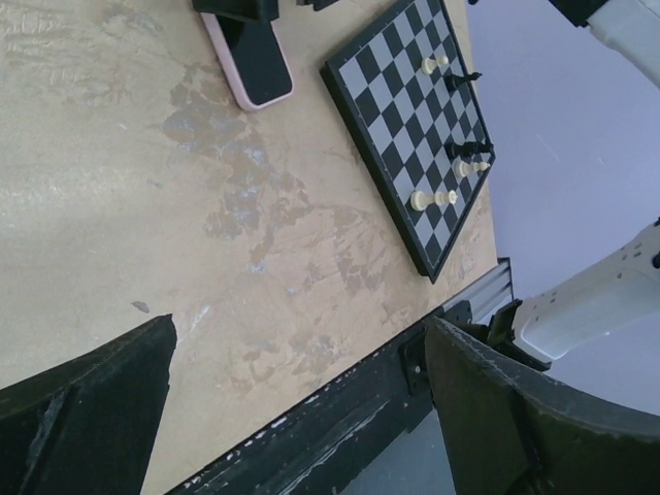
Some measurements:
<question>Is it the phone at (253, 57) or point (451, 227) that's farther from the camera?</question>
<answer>Point (451, 227)</answer>
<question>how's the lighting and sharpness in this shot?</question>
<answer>the light is soft and a bit dim, and the image is fairly clear but slightly soft.</answer>
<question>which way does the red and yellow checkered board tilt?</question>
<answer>it's tilted diagonally, but it's black and white</answer>
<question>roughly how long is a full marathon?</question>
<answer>a marathon is about 42.2 kilometres long.</answer>
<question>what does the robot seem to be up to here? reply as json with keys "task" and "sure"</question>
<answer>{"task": "handling the phone-like item or the chess set on the table", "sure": false}</answer>
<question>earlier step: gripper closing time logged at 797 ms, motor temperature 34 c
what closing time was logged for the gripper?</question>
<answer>797 ms</answer>
